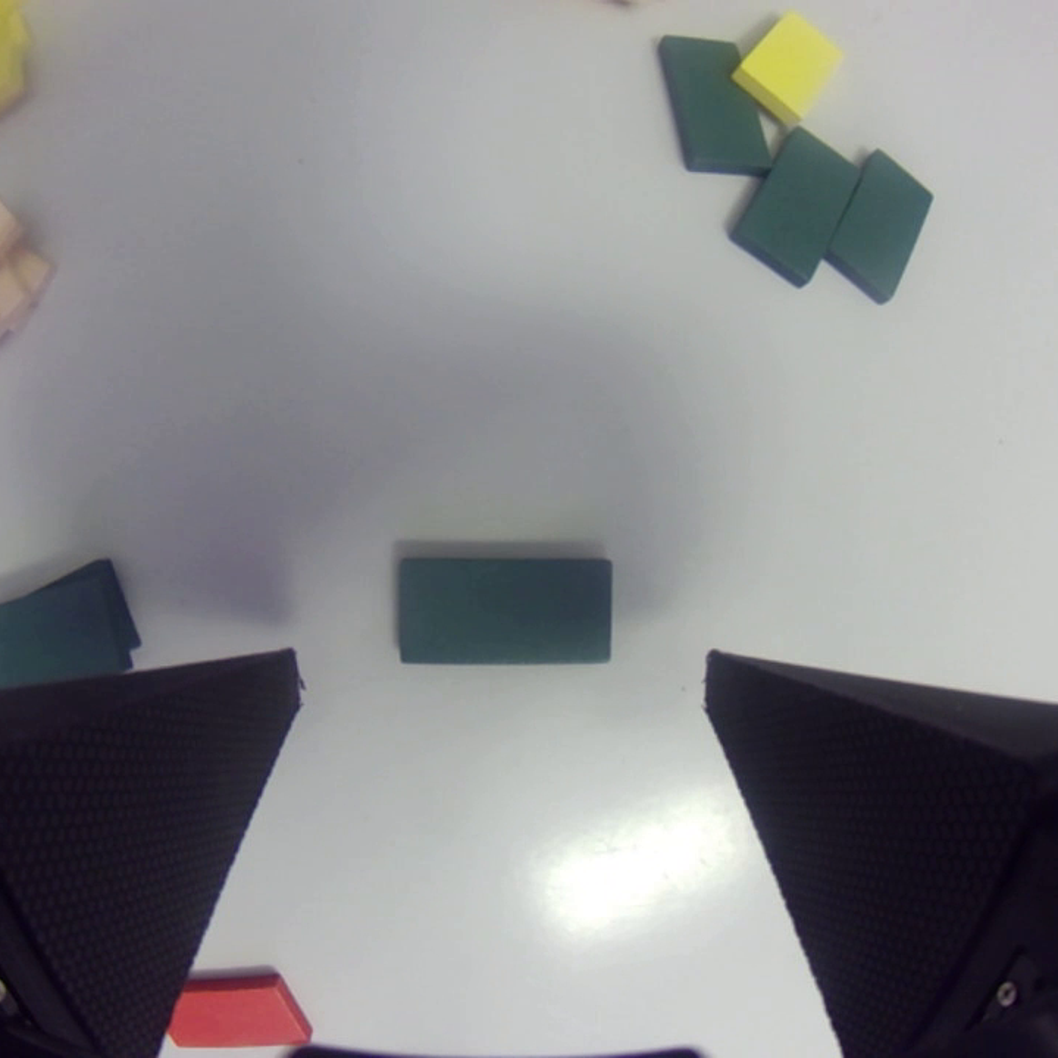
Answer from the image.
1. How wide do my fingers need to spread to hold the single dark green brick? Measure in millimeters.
approx. 21 millimetres
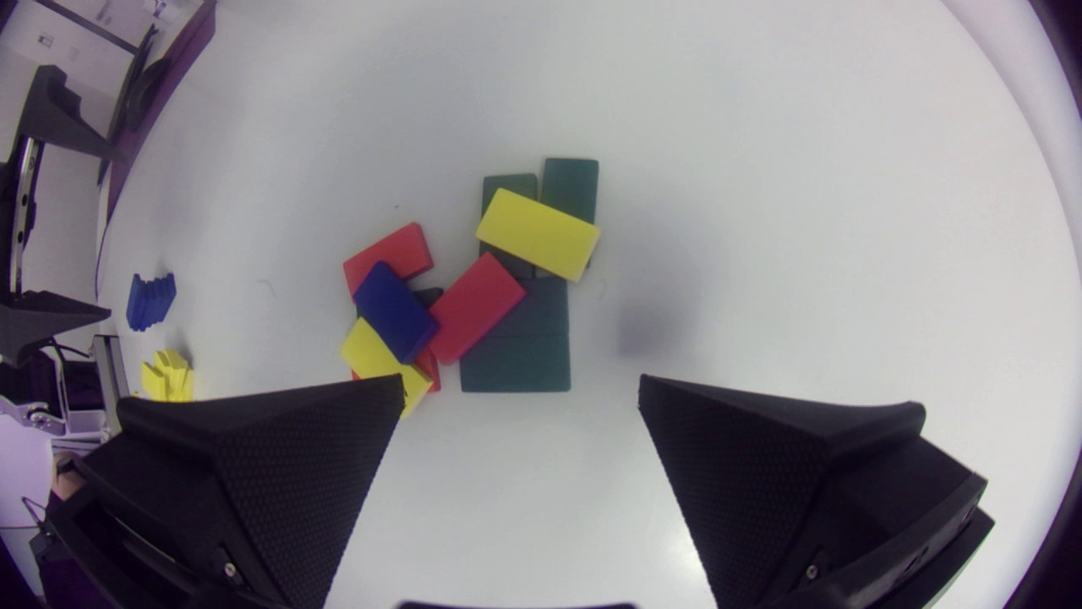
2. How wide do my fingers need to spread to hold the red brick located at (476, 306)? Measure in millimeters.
approx. 22 millimetres
